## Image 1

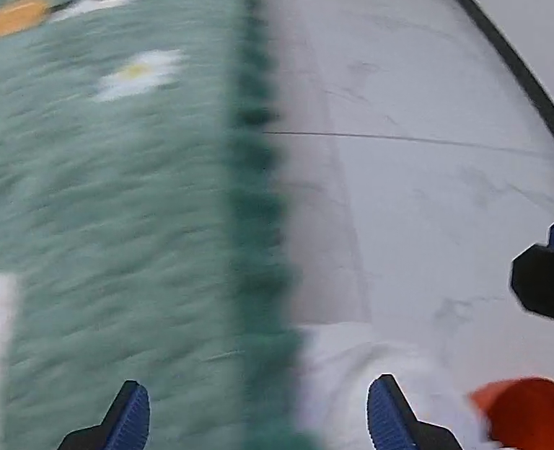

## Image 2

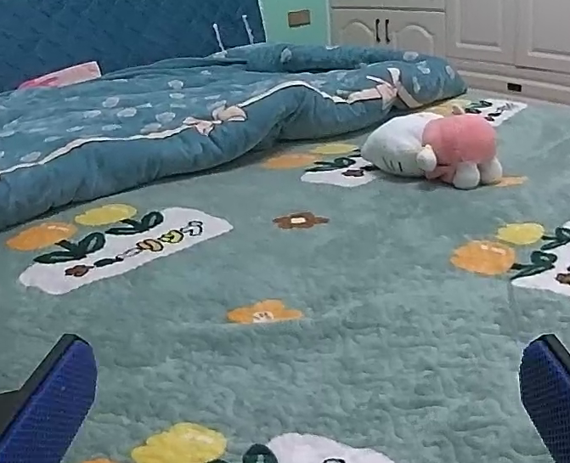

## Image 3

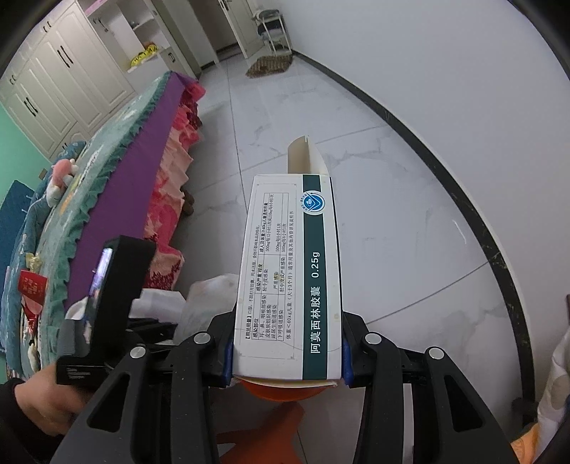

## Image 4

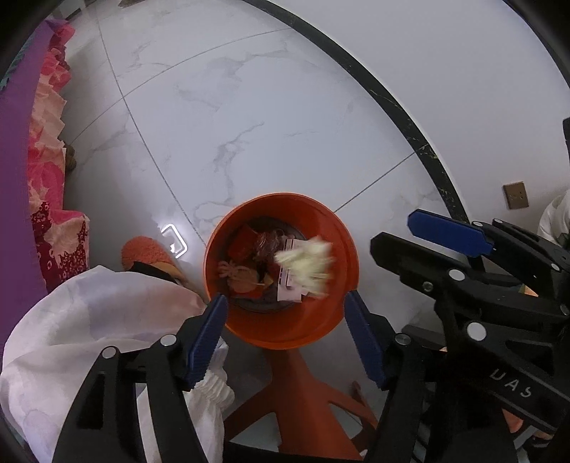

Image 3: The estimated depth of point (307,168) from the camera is 12cm.
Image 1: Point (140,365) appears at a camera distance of 18cm.
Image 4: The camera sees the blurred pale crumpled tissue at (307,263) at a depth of 47cm.
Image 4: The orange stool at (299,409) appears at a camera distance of 30cm.
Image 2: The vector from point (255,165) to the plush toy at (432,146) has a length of 40cm.
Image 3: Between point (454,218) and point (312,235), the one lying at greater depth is point (454,218).
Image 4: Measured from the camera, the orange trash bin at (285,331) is 35cm away.
